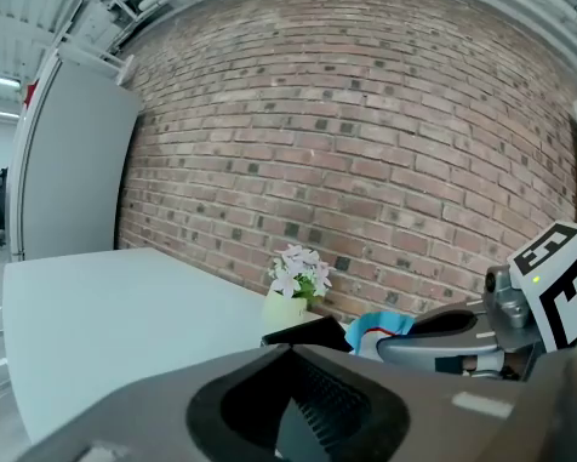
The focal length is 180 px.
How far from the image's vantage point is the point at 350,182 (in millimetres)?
516

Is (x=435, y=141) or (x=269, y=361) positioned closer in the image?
(x=269, y=361)

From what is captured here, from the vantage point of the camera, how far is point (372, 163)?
50.0cm

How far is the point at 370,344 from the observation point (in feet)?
0.446

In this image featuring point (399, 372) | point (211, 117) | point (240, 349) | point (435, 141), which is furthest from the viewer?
point (211, 117)

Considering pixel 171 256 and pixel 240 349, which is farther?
pixel 171 256

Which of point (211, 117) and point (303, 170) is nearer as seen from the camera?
point (303, 170)

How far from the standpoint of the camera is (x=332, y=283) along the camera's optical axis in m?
0.523

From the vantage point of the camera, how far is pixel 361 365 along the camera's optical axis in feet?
0.213

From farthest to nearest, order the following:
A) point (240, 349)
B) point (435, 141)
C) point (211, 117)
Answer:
point (211, 117), point (435, 141), point (240, 349)

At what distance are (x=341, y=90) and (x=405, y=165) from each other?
317 mm

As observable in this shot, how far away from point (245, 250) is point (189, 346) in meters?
0.370

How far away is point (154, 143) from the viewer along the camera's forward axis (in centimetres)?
75.4

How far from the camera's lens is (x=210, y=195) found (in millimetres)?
646

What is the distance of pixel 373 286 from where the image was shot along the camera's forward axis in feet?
1.607

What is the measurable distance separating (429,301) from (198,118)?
3.519ft

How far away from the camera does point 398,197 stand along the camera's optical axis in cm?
48.0

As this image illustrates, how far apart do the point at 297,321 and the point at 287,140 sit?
21.24 inches

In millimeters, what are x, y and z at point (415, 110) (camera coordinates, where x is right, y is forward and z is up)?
(387, 463, 384)

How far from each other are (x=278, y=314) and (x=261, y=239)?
260 mm

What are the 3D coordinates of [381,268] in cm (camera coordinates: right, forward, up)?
(26.8, 48.7, -10.3)

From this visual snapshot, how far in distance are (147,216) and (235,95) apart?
664mm

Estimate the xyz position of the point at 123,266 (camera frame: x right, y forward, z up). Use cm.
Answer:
(-54.2, 46.8, -9.8)
